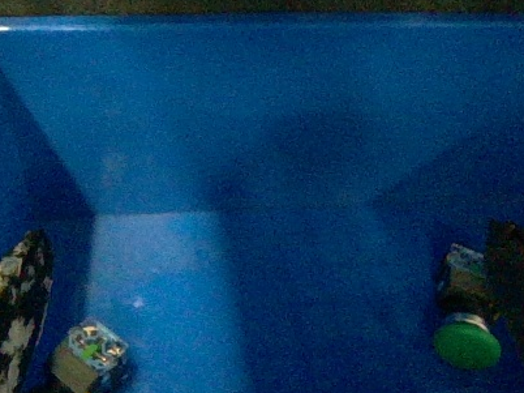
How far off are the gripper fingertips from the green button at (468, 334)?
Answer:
10.8 inches
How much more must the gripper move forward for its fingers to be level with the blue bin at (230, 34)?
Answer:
9.4 inches
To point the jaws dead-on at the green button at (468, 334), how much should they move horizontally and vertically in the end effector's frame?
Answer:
Right 5.3 inches / down 7.8 inches
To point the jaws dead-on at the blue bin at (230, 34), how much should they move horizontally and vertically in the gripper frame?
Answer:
Left 0.3 inches / down 2.0 inches
